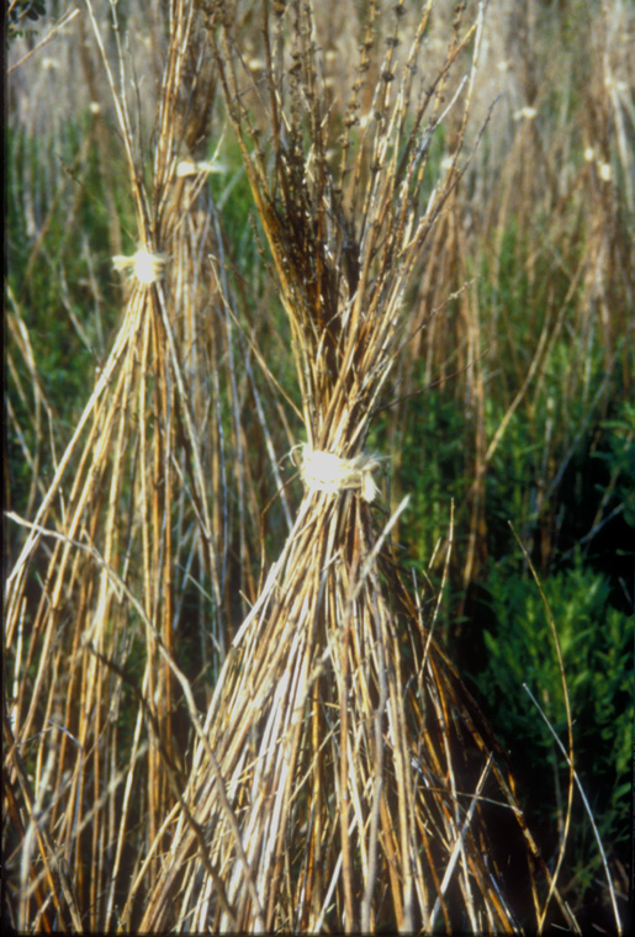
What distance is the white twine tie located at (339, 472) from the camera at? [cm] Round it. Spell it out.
one hundred eight centimetres
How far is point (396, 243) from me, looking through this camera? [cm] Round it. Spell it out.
one hundred eight centimetres
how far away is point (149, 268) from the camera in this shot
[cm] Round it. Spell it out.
one hundred thirty-four centimetres
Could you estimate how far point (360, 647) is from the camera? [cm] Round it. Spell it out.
one hundred ten centimetres
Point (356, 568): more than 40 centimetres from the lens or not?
yes
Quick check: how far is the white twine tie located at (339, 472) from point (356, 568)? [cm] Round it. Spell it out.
twelve centimetres
